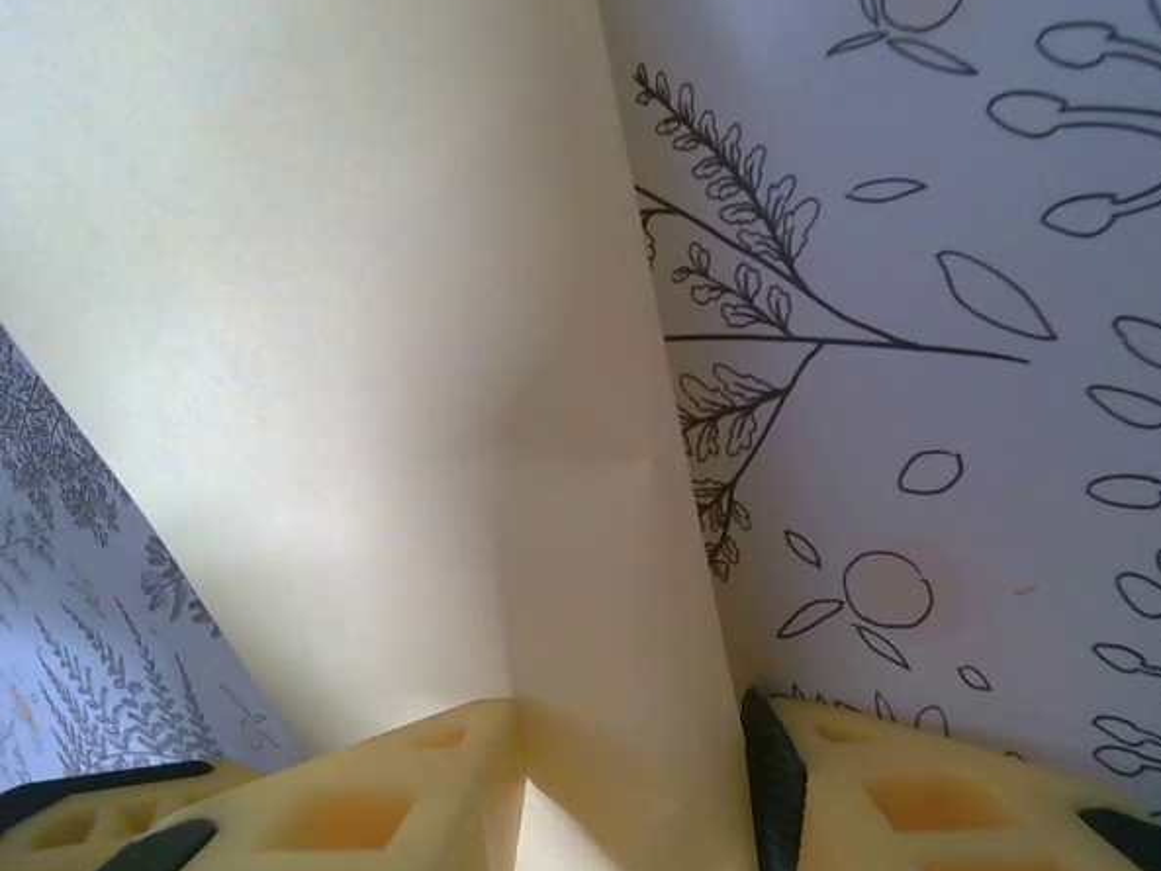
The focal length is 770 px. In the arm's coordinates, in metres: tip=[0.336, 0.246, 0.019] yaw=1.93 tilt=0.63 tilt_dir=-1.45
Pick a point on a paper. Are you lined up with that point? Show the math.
Paper: at (327, 273)
Going straight down, the gripper lands at: (641, 728)
Offset right in the picture ≈ -0.043 m
Offset up in the picture ≈ 0.054 m
Picture right, in the arm's axes = (cos(yaw), sin(yaw)) = (cos(1.93), sin(1.93)) = (-0.352, 0.936)
Picture up, in the arm's axes = (-sin(yaw), cos(yaw)) = (-0.936, -0.352)
Move = offset right × picture right + offset up × picture up = -0.043 × (-0.352, 0.936) + 0.054 × (-0.936, -0.352) = (-0.035, -0.059) m
Goal = tip + move = (0.336, 0.246) + (-0.035, -0.059) = (0.301, 0.187) m
Length of the move = √((-0.035)² + (-0.059)²) = 0.069 m
Lined up (within 0.02 m)? 0.069 ≥ 0.02, so no
